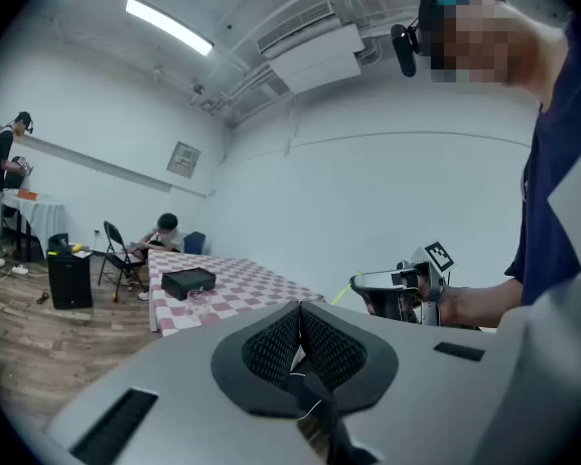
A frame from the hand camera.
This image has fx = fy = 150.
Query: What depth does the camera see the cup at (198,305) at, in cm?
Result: ~48.6 cm.
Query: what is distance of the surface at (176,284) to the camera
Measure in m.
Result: ~0.555 m.
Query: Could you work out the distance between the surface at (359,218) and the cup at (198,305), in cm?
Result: ~107.3 cm.
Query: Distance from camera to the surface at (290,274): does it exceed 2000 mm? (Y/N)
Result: N.
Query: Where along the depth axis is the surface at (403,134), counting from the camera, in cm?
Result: ~89.3 cm.
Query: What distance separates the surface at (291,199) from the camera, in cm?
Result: ~145.9 cm.
